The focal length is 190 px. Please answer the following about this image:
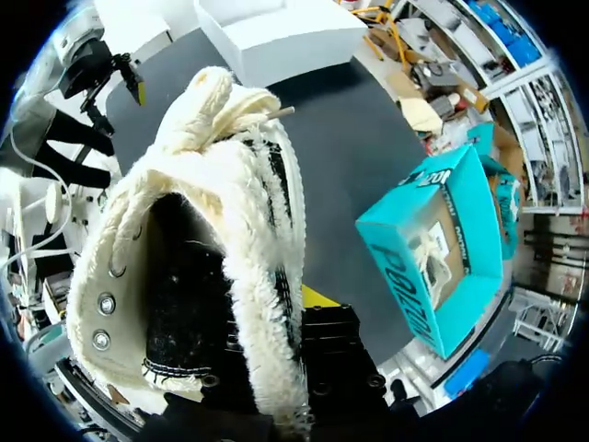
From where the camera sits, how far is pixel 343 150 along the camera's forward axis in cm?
38.3

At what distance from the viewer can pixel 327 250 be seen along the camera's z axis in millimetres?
383

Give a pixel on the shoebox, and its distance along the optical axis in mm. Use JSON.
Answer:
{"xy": [442, 250], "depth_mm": 417}

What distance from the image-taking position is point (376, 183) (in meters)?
0.392

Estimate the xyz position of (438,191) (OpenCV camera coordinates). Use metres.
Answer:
(0.374, -0.069, 0.406)

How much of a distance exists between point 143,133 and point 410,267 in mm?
622

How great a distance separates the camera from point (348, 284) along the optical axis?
0.389 m

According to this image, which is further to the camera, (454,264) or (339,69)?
(454,264)

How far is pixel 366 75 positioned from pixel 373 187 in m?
0.312

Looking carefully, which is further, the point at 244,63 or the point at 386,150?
the point at 386,150

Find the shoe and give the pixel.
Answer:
(199, 267)

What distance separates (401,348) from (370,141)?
0.574m

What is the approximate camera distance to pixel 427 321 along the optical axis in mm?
280

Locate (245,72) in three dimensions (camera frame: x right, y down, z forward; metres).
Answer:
(-0.095, -0.275, 0.282)

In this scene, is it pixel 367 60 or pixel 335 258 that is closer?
pixel 335 258

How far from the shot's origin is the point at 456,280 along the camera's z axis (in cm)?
42.5

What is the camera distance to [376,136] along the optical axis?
0.392 metres

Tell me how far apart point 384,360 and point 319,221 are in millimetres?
460

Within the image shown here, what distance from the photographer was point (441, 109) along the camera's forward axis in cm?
105.8
